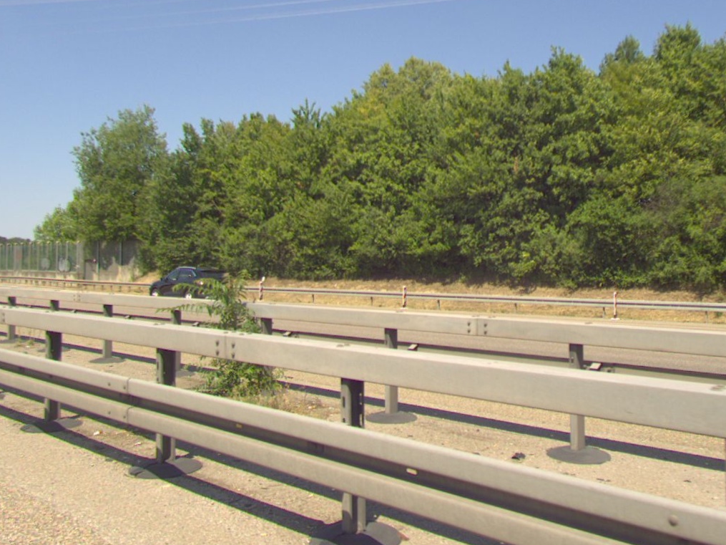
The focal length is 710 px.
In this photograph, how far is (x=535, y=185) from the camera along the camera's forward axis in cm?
3574

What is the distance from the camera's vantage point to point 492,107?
37.6 metres

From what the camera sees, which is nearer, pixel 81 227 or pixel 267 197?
pixel 267 197

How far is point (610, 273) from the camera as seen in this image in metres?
33.3

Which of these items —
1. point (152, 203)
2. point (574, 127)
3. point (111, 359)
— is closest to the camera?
point (111, 359)

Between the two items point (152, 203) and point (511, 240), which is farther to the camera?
point (152, 203)

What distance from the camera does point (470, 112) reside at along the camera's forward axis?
4200 cm

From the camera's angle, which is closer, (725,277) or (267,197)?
(725,277)

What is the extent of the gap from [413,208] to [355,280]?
5977 millimetres

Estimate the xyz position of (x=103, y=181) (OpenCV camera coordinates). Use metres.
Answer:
(-21.11, -7.25, 60.10)

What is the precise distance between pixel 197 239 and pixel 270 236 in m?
8.51

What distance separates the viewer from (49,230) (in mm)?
71486

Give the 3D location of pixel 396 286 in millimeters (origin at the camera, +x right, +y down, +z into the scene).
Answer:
(1930, 737, 40434)

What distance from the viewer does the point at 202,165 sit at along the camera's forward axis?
170 feet

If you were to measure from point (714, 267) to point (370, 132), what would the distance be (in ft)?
75.1

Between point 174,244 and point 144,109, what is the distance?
15250 mm

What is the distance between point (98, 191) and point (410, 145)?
2991 centimetres

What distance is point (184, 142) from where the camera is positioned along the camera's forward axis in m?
51.6

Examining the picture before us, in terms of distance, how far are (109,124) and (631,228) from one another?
46329mm

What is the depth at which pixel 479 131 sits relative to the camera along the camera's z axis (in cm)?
3763

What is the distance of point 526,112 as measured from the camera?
35712mm

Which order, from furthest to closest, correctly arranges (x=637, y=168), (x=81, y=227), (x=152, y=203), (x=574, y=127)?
(x=81, y=227) → (x=152, y=203) → (x=574, y=127) → (x=637, y=168)

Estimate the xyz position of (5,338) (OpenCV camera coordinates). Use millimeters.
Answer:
(-6610, 1173, 13916)
